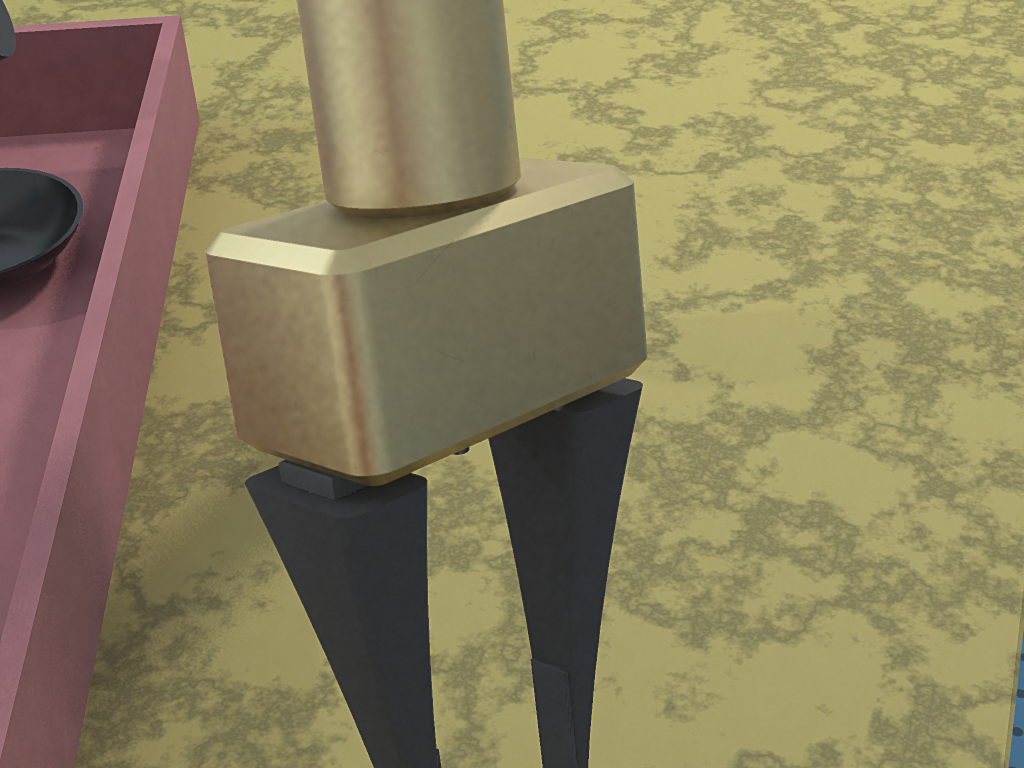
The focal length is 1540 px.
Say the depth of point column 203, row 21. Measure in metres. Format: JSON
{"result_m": 1.148}
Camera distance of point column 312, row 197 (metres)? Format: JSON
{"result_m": 0.938}
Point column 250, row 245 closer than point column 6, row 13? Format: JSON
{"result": true}
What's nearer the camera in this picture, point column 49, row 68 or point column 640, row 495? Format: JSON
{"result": "point column 640, row 495"}
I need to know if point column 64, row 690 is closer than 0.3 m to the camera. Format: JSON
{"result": false}
